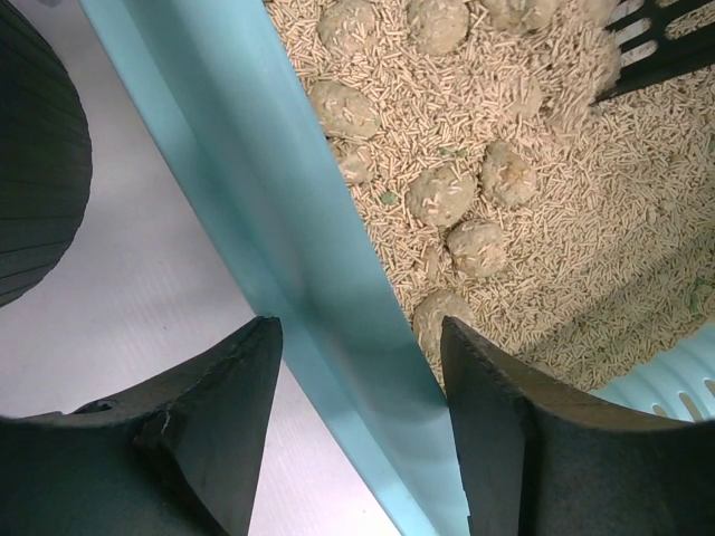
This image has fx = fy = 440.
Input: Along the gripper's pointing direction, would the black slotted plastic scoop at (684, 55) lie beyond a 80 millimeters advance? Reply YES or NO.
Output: YES
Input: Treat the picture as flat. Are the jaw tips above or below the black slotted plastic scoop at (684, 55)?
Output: below
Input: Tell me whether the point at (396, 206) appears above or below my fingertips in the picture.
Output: above
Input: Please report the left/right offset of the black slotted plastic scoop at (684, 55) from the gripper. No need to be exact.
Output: right by 157 millimeters
